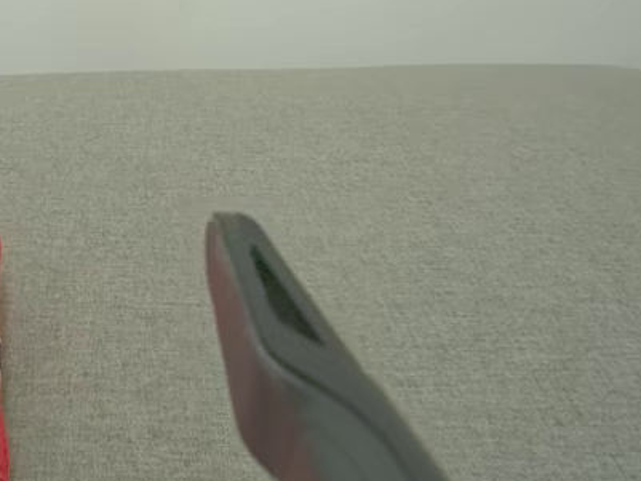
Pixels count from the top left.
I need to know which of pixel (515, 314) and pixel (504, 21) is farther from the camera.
pixel (504, 21)
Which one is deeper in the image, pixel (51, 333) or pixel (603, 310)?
pixel (603, 310)
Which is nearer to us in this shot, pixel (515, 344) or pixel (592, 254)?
pixel (515, 344)
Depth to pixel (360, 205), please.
350 mm
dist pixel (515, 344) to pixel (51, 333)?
155 mm
